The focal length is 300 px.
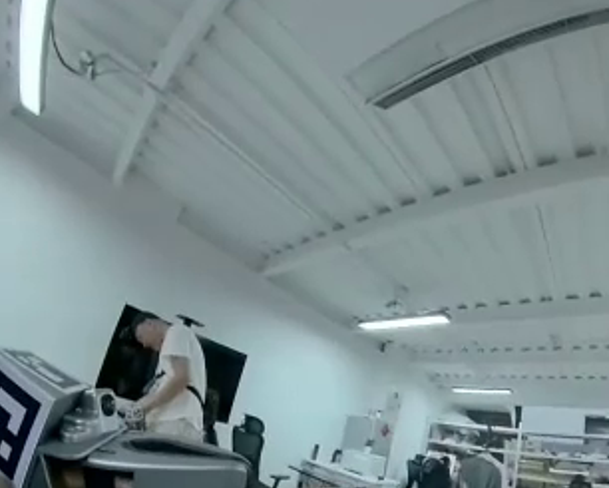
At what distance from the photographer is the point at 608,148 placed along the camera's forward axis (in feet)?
3.944

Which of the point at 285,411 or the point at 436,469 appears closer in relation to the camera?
the point at 436,469

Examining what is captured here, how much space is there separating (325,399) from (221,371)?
5.376 ft

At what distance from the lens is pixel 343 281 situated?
3.528m

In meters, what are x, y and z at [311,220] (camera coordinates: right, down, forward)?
(0.059, -0.213, 2.736)

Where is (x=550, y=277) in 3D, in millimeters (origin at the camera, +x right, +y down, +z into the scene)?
(2185, 176, 2150)

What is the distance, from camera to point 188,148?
8.098ft

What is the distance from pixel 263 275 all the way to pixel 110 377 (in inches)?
77.79

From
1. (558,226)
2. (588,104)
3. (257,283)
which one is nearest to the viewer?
(588,104)

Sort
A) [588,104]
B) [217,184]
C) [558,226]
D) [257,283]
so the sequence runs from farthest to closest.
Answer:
1. [257,283]
2. [217,184]
3. [558,226]
4. [588,104]

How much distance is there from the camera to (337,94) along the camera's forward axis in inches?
68.33

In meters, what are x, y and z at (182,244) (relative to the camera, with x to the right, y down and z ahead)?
(-1.226, -0.034, 3.058)

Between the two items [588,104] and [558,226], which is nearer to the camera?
[588,104]

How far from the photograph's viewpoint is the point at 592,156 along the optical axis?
4.179 ft

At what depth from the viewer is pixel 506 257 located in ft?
7.276

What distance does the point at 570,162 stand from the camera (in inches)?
53.60

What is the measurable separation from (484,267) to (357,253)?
1.227 metres

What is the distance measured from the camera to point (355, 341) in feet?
13.575

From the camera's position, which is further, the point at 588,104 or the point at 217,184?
the point at 217,184

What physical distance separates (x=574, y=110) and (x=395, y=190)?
1.240 metres

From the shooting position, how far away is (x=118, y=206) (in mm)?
2744

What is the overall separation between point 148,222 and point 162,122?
3.274 ft

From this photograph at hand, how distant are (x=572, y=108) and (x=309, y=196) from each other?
188.5cm
